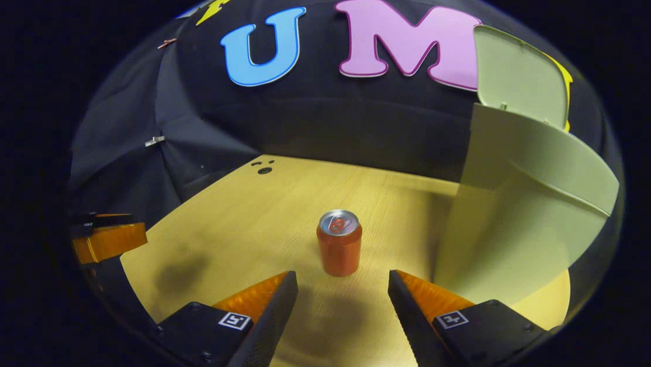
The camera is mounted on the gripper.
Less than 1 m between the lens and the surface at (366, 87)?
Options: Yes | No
Yes
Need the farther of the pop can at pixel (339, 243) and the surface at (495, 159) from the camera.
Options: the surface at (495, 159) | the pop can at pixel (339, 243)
the pop can at pixel (339, 243)
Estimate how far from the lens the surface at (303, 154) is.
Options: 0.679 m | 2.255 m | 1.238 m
0.679 m
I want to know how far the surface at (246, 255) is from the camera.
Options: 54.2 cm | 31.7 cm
31.7 cm
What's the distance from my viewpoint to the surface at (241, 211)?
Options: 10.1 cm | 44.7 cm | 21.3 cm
44.7 cm
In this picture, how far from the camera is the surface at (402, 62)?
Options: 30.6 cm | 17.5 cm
30.6 cm
